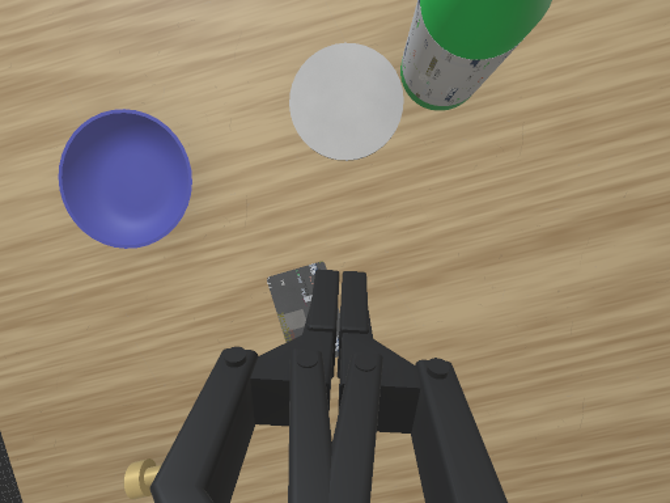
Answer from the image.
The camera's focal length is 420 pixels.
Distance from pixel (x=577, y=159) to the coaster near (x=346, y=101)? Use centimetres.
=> 19.9 centimeters
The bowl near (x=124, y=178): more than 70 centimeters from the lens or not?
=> no
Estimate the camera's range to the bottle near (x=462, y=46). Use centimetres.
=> 22.4 centimeters
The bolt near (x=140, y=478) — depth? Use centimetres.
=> 36.2 centimeters
